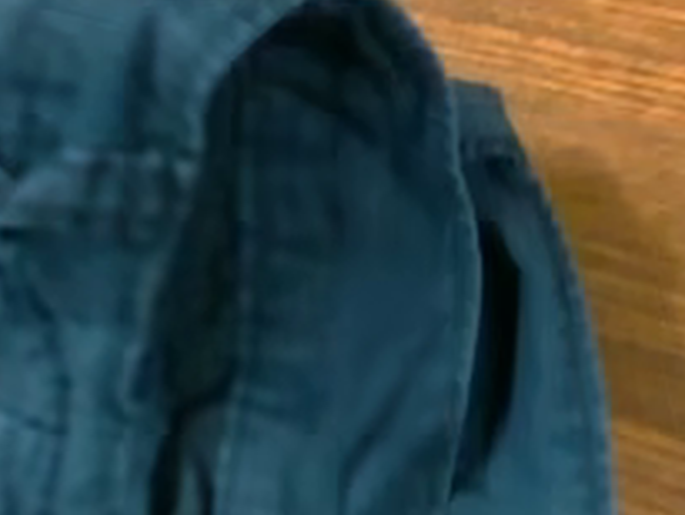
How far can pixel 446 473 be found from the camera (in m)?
0.185

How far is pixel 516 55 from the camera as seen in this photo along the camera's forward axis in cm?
21.3

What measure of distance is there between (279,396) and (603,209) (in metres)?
0.068

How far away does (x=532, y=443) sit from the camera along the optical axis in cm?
18.2

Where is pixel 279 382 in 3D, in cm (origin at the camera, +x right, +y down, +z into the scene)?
(-1.1, 2.2, 19.7)

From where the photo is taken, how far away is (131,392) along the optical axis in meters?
0.198

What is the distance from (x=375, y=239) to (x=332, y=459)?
0.039 meters

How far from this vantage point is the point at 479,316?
0.608 ft

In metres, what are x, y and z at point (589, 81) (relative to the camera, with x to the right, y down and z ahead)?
(0.048, -0.034, 0.208)

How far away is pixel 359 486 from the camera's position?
190mm

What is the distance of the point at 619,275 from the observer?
0.196 metres

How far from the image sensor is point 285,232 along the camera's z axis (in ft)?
0.639

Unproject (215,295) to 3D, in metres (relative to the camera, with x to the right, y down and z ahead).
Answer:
(-0.023, 0.007, 0.198)

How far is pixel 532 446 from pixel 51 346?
9.0 centimetres

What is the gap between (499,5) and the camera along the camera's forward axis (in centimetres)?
21.7
